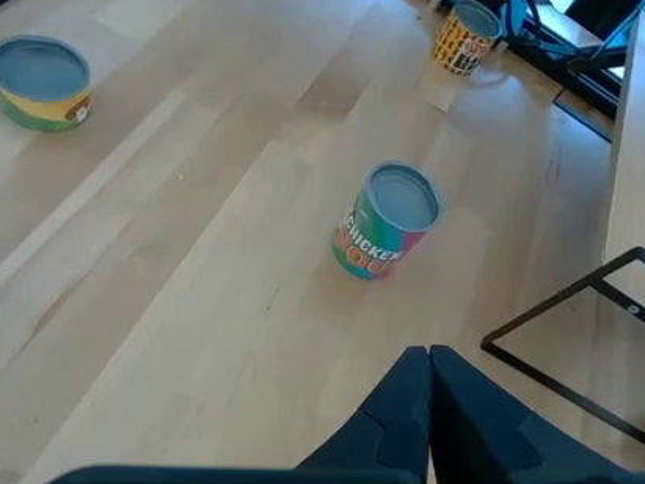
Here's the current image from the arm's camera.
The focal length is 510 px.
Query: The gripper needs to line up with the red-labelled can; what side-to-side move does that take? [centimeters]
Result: left: 0.5 cm
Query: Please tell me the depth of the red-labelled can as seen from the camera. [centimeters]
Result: 38.0 cm
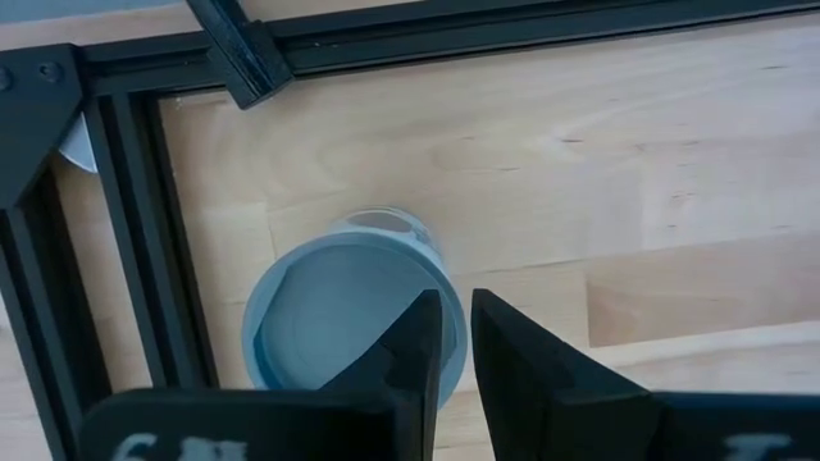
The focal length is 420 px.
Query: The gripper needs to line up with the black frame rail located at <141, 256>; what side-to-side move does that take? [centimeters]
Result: left: 12.8 cm
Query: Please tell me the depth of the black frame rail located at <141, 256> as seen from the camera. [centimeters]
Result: 17.8 cm
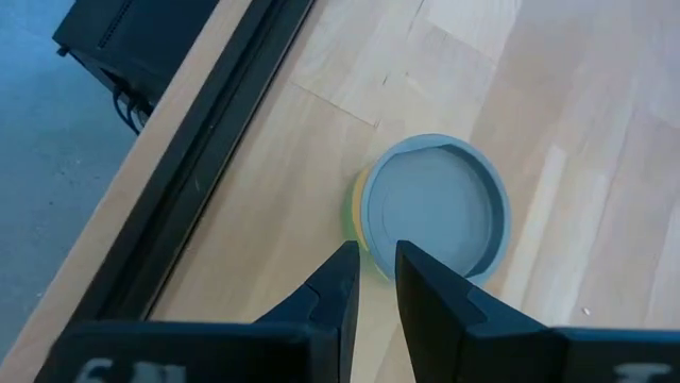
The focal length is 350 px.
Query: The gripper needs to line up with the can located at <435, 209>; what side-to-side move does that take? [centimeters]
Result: right: 2.7 cm
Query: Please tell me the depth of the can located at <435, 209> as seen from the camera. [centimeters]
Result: 13.9 cm
